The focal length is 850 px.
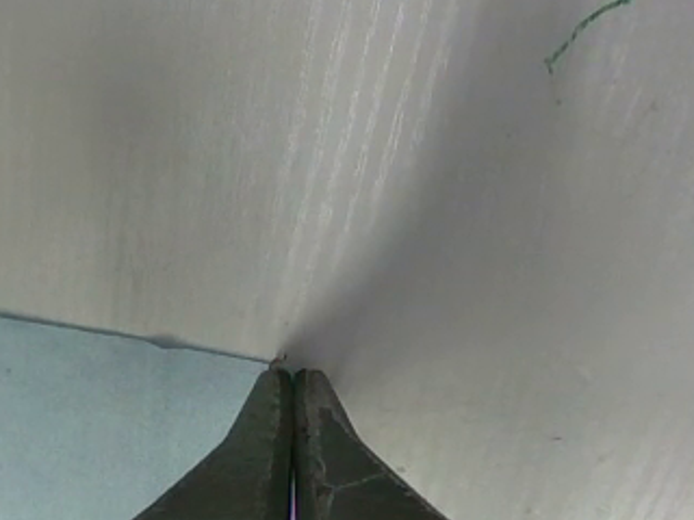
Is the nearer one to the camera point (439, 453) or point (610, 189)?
point (610, 189)

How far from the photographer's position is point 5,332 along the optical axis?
15.1 cm

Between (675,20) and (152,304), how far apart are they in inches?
3.61

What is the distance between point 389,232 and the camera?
134 mm

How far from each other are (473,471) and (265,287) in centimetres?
5.2

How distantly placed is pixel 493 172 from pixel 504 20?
22 mm

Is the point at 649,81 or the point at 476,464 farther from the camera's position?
the point at 476,464

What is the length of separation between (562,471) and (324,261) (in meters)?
0.059

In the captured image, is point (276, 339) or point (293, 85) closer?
point (293, 85)

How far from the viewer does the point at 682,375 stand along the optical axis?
0.464 ft

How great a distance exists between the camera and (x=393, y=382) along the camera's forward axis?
0.147 metres

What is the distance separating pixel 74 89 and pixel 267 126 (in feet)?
0.099

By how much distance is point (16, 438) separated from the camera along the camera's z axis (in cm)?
16.2

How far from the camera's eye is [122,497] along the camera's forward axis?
0.546 ft

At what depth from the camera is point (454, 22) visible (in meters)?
0.119

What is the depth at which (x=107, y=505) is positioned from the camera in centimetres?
16.8

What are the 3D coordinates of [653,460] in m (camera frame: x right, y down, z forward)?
(0.054, 0.035, 0.150)

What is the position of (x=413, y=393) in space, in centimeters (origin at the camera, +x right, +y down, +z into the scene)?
(1.1, 2.3, 14.8)

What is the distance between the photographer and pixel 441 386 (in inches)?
5.79

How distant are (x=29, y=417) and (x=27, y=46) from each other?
0.072m

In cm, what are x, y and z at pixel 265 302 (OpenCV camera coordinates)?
(-1.4, 0.7, 14.2)
